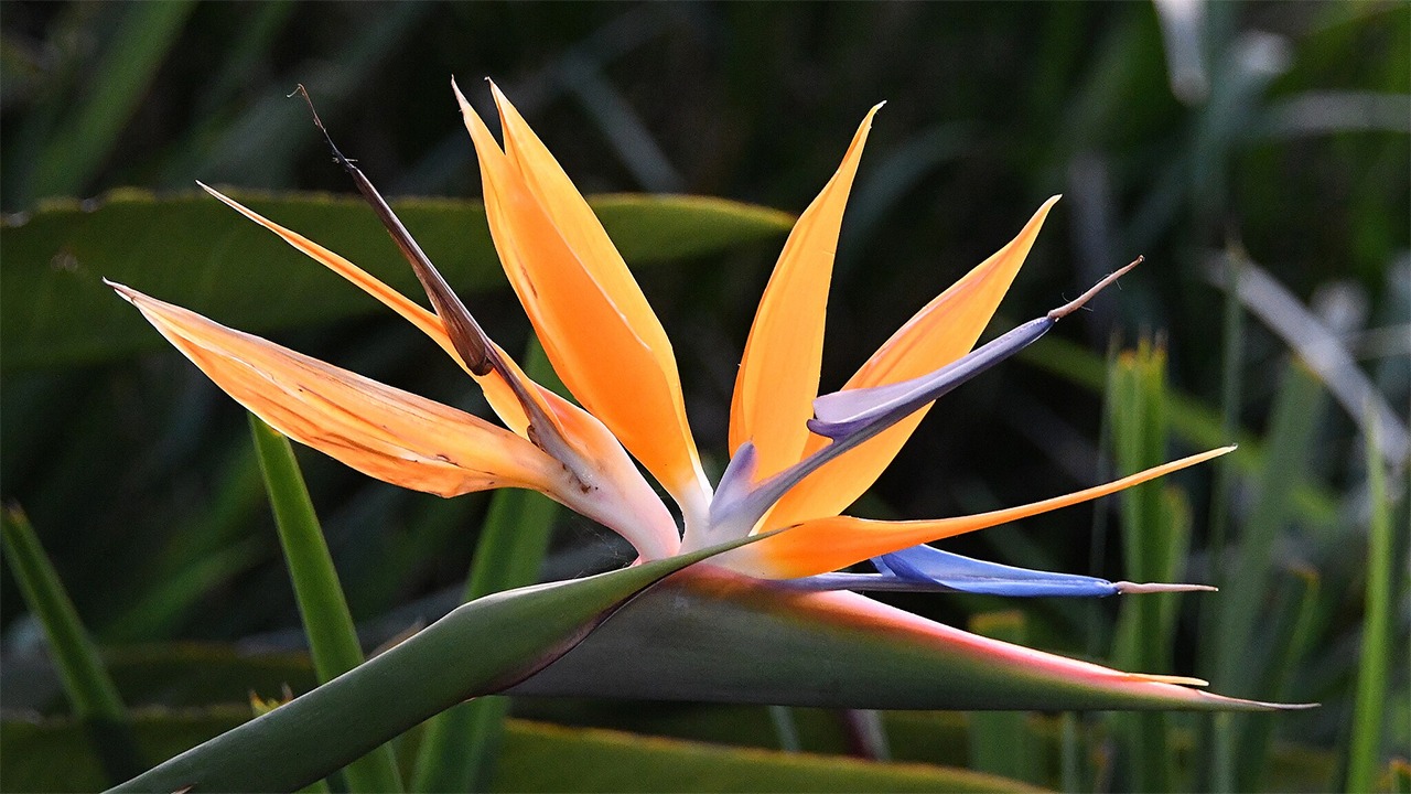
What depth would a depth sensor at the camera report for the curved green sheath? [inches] Approximately 14.0 inches
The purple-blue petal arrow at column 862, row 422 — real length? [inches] Approximately 4.1 inches
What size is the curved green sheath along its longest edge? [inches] Approximately 5.7 inches
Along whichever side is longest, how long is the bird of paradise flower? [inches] Approximately 9.8 inches
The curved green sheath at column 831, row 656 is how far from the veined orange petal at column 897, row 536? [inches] Approximately 1.2 inches
